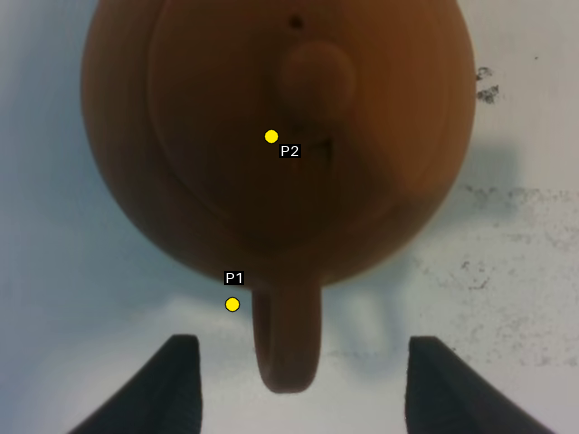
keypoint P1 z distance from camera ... 18.2 cm.
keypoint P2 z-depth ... 10.7 cm.
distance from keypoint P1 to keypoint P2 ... 8.9 cm.
